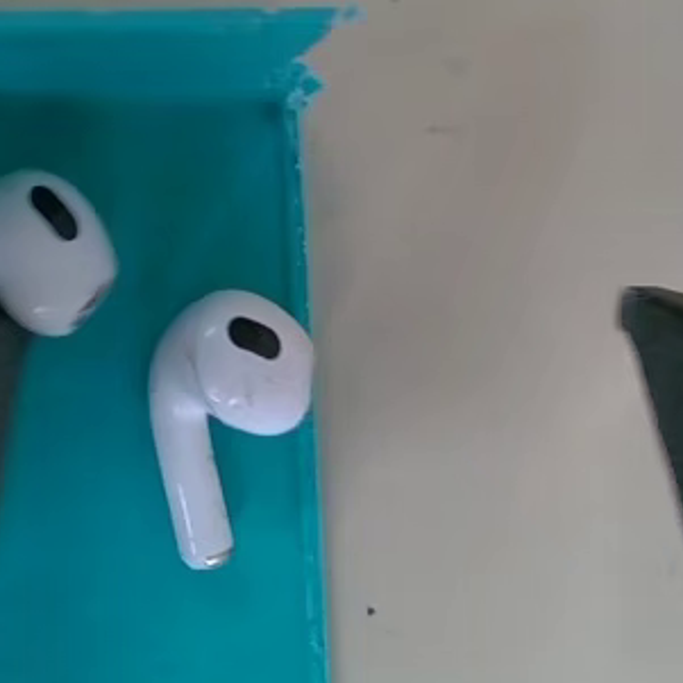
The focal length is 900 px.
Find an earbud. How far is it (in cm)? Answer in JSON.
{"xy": [30, 241], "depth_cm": 9.2}
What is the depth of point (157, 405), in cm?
10.2
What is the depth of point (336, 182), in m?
0.12
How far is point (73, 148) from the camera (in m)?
0.10
